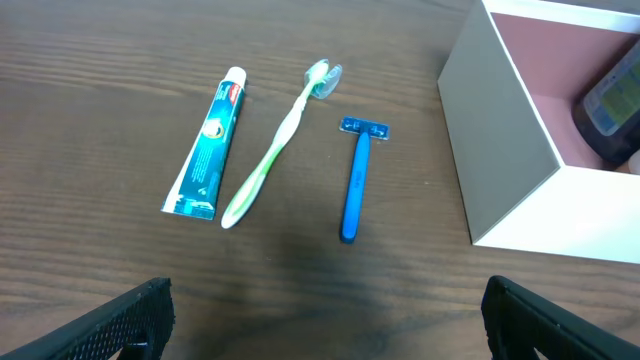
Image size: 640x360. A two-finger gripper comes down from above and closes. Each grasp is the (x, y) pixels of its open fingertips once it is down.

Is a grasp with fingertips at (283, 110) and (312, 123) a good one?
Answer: Yes

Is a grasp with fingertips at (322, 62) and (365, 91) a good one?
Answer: No

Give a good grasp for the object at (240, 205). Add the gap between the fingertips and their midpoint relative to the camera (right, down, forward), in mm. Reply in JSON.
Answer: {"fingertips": [[266, 129], [302, 144]], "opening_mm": 34, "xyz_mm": [-31, -36, 271]}

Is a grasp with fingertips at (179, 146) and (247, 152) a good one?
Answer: Yes

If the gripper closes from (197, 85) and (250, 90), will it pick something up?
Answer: No

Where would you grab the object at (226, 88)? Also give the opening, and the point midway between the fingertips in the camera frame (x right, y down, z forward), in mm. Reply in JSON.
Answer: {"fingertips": [[191, 133], [246, 138]], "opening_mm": 44, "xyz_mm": [-83, -36, 261]}

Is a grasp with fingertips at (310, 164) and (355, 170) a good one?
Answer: No

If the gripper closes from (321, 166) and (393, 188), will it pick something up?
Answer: Yes

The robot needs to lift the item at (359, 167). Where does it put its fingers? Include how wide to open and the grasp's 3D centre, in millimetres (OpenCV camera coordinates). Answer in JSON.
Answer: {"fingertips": [[336, 168], [379, 182]], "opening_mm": 35, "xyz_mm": [28, -4, 255]}

